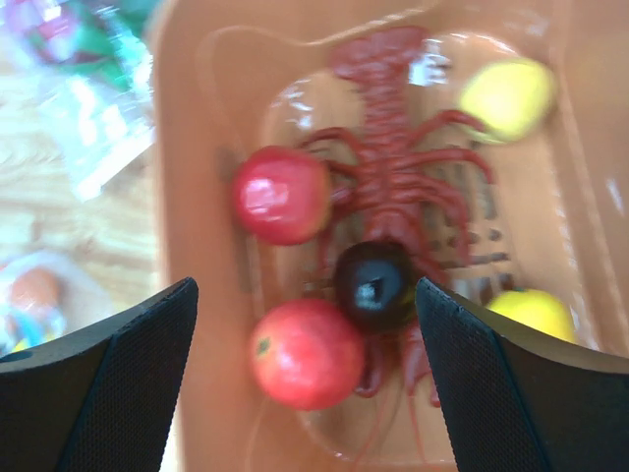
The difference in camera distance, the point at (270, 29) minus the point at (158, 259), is 0.073 m.
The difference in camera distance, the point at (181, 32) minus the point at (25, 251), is -0.231 m.
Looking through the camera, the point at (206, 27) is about 0.263 m away.
